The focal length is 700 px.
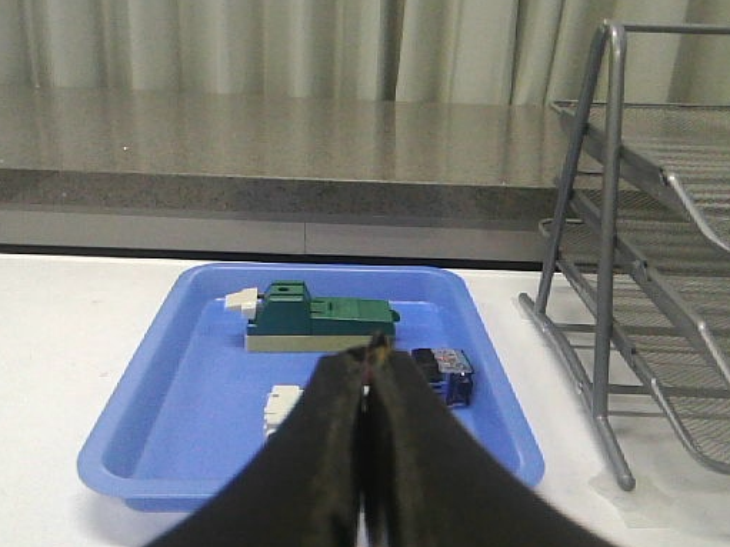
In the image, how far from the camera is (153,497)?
1.231ft

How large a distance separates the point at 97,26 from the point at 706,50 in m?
1.123

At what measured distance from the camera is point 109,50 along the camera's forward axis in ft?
4.245

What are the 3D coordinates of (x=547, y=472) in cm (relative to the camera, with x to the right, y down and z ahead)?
(11.5, 12.4, 45.0)

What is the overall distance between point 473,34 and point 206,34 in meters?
0.480

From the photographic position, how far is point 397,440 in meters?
0.089

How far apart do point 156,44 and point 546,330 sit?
0.967 meters

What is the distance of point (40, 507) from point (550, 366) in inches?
14.87

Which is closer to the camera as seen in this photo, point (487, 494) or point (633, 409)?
point (487, 494)

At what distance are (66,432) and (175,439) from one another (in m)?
0.075

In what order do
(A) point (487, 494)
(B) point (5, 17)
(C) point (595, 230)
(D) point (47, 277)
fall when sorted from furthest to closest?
(B) point (5, 17)
(D) point (47, 277)
(C) point (595, 230)
(A) point (487, 494)

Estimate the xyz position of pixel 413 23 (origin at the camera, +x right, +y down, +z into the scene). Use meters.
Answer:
(0.086, -0.444, 1.227)

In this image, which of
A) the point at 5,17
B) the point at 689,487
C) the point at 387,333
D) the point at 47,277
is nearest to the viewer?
the point at 689,487

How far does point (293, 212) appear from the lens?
0.746 metres

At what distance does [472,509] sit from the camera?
72mm

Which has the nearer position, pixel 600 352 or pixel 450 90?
pixel 600 352

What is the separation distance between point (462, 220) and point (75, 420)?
16.94 inches

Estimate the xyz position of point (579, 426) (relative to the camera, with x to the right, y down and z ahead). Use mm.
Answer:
(149, 106, 496)

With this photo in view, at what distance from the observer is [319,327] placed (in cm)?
57.7

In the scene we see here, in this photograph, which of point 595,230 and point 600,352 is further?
point 595,230

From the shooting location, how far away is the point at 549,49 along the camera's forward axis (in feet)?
4.059

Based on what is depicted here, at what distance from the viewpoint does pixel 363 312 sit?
58.8 cm

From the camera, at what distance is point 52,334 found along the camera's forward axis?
0.593 meters
